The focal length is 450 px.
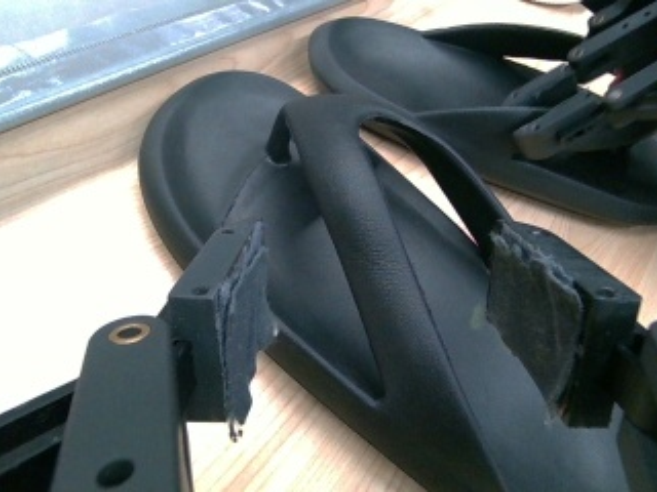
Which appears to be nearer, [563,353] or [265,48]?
[563,353]

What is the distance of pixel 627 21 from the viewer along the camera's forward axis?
221 mm

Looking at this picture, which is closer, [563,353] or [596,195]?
[563,353]

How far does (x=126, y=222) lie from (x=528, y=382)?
0.186 m

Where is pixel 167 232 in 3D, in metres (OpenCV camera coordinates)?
(-0.067, -0.006, 0.186)

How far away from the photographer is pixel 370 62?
27.2 centimetres

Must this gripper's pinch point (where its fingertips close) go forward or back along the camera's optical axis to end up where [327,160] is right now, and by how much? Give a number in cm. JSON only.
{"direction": "forward", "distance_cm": 5.6}

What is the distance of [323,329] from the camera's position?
0.568 ft

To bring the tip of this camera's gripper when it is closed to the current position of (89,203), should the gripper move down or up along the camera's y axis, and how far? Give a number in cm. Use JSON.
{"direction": "up", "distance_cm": 2.0}

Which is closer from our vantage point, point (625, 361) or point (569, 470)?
point (625, 361)

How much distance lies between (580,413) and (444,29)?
0.275 metres

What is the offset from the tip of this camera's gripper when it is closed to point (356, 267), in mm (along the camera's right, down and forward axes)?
(-1, 6, 49)

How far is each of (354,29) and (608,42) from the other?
0.466 ft

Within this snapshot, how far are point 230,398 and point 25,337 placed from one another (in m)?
0.122

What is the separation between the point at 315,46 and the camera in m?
0.267

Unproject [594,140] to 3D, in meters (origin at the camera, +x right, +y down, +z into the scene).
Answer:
(0.139, -0.055, 0.230)

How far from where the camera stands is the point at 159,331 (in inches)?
2.83

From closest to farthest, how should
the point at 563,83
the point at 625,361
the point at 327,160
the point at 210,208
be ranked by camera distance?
the point at 625,361
the point at 327,160
the point at 210,208
the point at 563,83

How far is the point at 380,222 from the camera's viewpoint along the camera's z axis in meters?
0.161

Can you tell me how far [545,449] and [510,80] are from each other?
229mm

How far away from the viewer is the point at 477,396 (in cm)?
17.5

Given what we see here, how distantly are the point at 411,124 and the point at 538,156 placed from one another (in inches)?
3.62

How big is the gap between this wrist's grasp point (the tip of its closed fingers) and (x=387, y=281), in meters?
0.048

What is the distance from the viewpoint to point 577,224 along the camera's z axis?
0.928ft

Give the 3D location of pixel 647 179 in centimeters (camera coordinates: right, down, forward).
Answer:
(21.0, -4.4, 28.8)

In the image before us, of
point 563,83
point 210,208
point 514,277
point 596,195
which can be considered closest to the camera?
point 514,277

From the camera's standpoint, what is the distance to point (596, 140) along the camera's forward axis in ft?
0.754
